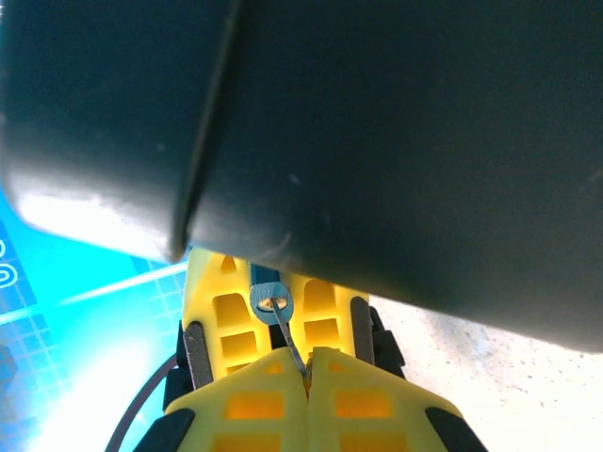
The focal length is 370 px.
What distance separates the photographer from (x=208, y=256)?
109mm

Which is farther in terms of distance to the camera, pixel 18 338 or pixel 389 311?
pixel 18 338

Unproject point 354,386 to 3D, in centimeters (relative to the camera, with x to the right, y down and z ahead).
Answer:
(1.0, 3.1, 7.2)

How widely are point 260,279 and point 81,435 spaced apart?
870 millimetres

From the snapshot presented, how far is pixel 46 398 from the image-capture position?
71.2 cm

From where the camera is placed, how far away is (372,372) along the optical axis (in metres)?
0.075

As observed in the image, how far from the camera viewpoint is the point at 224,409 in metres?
0.065

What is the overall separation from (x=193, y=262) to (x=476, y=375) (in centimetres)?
23.8

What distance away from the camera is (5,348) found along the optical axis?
68.9 centimetres

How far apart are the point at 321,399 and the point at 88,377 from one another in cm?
81.9

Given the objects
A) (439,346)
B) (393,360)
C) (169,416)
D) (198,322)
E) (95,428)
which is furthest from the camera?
(95,428)

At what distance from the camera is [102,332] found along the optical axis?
0.707m

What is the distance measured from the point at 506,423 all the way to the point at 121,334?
68.2 centimetres

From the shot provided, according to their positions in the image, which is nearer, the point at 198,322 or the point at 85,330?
the point at 198,322

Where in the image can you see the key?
[285,329]

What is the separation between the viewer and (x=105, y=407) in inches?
28.77

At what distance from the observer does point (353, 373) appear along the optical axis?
0.248 feet

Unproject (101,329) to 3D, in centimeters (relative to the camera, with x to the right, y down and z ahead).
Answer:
(-38.8, 19.1, 70.5)
